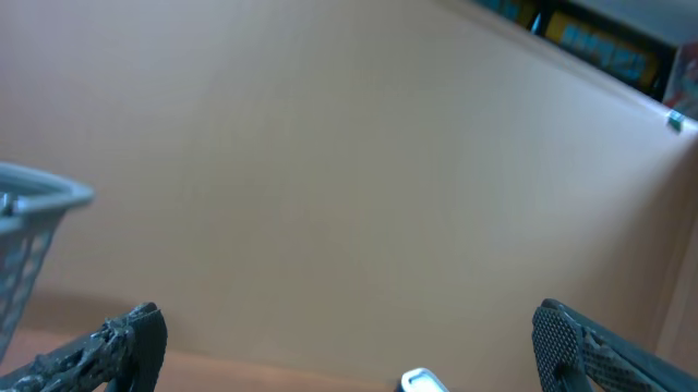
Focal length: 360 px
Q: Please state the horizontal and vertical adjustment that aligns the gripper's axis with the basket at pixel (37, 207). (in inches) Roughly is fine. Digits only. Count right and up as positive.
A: [-9, -2]
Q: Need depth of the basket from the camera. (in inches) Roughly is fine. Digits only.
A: 10
